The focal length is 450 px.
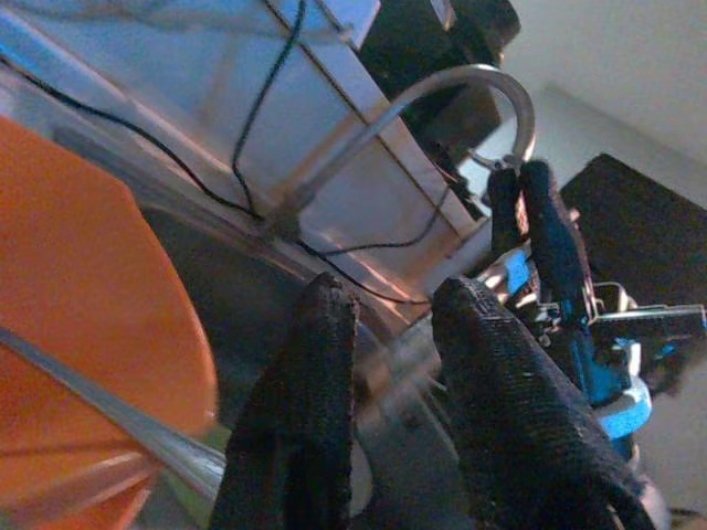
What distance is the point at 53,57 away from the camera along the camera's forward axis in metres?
0.373

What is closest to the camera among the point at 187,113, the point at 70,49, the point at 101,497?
the point at 101,497

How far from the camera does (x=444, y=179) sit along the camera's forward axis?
69.9cm

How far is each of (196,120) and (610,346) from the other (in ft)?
1.467

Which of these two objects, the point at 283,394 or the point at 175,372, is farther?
the point at 175,372

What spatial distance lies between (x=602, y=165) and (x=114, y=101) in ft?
2.103

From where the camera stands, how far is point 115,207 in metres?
0.214

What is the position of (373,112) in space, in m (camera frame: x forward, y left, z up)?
(0.556, -0.021, 0.201)

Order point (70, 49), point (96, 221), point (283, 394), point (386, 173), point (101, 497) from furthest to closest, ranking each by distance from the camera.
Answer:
point (386, 173), point (70, 49), point (96, 221), point (101, 497), point (283, 394)

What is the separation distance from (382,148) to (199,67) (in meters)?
0.267

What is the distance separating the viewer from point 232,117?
1.626 ft

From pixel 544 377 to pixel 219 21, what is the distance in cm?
45.7

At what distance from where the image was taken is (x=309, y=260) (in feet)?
2.171

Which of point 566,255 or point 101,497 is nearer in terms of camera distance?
point 101,497

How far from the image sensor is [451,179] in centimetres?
70.7

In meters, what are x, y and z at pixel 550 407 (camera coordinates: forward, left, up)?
(0.061, -0.027, -0.018)

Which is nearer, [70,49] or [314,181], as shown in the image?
[70,49]

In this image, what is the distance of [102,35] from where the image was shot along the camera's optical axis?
0.386 metres

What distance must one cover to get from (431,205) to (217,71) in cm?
42.0

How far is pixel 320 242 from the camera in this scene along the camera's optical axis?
2.290ft

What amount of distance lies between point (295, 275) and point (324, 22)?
0.968ft

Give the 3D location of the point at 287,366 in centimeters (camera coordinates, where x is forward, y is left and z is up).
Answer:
(7.1, 1.1, -1.5)

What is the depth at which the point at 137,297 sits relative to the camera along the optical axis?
0.200 metres
